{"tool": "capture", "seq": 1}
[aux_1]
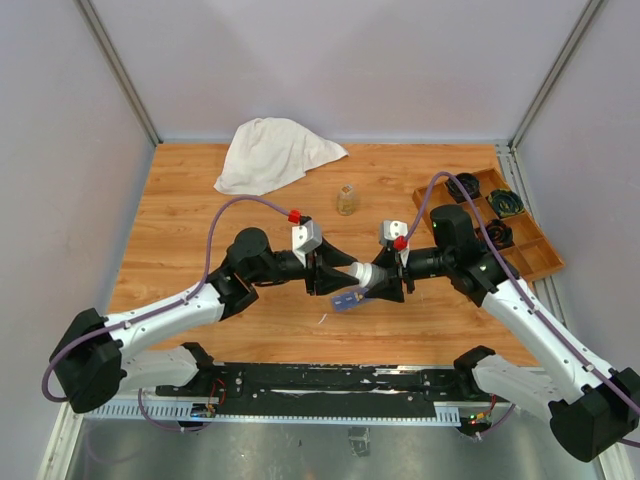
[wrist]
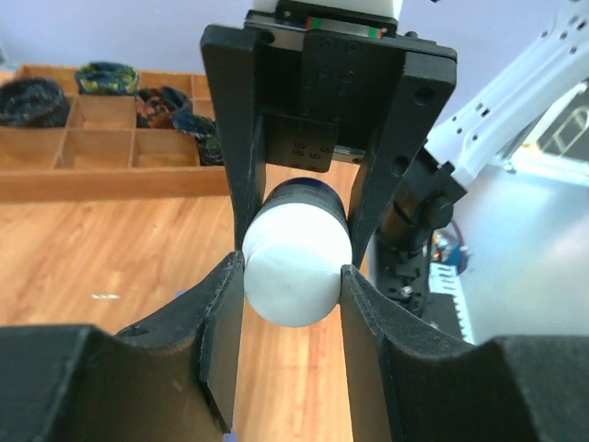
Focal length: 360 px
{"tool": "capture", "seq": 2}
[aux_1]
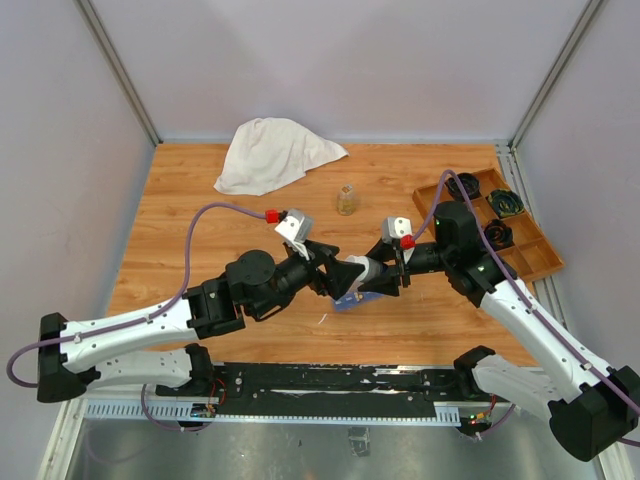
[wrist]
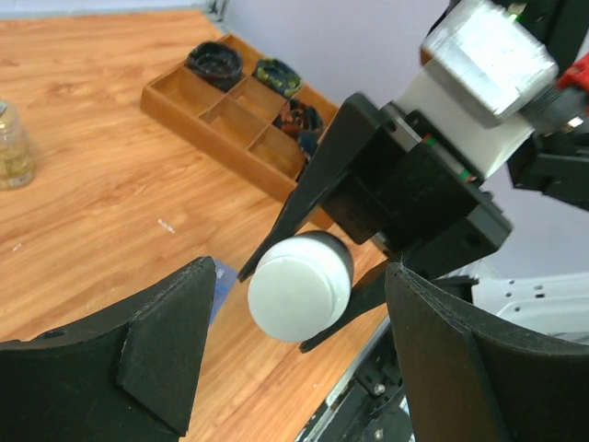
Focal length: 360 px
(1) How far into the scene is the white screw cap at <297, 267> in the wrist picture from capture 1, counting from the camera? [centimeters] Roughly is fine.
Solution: 14
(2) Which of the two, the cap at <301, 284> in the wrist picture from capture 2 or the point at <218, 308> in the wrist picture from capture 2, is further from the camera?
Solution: point at <218, 308> in the wrist picture from capture 2
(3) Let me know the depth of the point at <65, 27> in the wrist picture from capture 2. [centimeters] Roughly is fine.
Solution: 57
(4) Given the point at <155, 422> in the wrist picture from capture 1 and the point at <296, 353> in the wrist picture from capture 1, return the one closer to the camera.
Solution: point at <155, 422> in the wrist picture from capture 1
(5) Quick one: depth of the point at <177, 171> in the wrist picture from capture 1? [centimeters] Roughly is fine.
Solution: 46
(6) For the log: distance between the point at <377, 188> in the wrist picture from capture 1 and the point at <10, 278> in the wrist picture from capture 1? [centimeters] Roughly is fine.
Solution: 41
